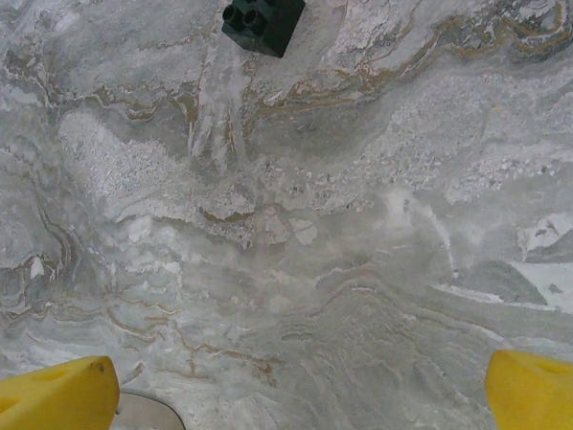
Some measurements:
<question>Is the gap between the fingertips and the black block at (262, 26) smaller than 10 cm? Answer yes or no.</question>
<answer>no</answer>
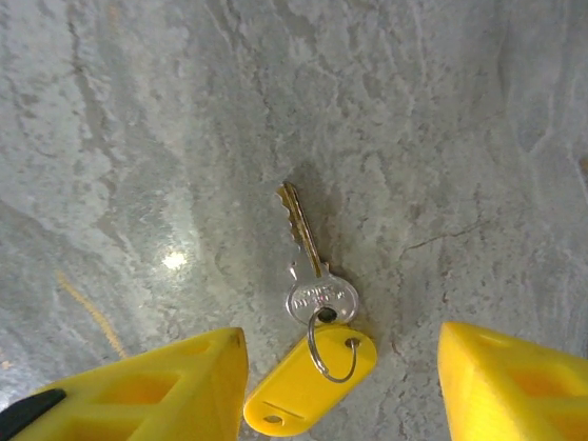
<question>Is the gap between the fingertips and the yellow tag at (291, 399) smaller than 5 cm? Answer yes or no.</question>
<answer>yes</answer>
